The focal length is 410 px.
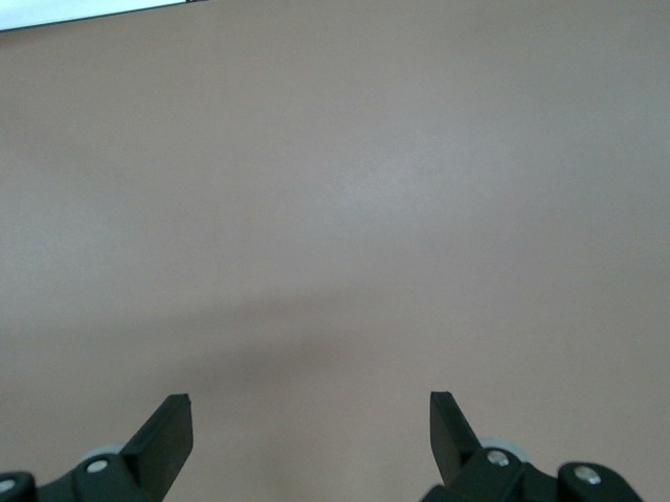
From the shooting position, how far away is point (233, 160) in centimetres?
63.1

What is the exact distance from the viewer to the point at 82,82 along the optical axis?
62.9 centimetres

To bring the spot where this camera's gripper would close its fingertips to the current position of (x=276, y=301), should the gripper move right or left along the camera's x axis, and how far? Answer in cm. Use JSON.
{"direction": "left", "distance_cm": 8.5}

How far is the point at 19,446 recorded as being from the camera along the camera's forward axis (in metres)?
0.665

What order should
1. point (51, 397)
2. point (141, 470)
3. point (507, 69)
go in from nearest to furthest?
point (141, 470) → point (507, 69) → point (51, 397)

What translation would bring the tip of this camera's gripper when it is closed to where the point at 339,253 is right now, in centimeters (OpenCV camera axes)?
(1.4, -5.8, 47.3)

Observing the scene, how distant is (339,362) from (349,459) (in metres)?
0.163

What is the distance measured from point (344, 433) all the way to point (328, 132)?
48.0cm

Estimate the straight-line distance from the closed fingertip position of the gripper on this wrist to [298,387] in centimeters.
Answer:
51.4

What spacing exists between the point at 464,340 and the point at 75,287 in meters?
0.628

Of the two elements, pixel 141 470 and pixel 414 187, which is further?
pixel 414 187

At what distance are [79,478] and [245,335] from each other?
558mm

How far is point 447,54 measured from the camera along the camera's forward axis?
0.614 meters

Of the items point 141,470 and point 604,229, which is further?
point 604,229

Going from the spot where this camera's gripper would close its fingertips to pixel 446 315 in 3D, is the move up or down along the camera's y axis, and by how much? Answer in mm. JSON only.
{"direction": "down", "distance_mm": 39}

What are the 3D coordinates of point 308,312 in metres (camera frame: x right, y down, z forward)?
(-0.047, 0.094, 0.643)

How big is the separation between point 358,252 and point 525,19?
436 millimetres

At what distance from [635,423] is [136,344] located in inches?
31.86

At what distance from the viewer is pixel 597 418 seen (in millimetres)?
640

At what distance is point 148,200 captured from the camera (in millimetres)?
637

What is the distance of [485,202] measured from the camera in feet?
2.054

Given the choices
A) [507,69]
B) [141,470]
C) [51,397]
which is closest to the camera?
[141,470]

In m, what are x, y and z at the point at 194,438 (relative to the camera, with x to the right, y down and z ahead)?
(-0.235, 0.305, 0.658)

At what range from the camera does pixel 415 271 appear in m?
0.636

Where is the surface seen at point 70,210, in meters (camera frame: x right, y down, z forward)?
(-0.426, -0.067, 0.641)

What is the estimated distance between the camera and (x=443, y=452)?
13.3 centimetres
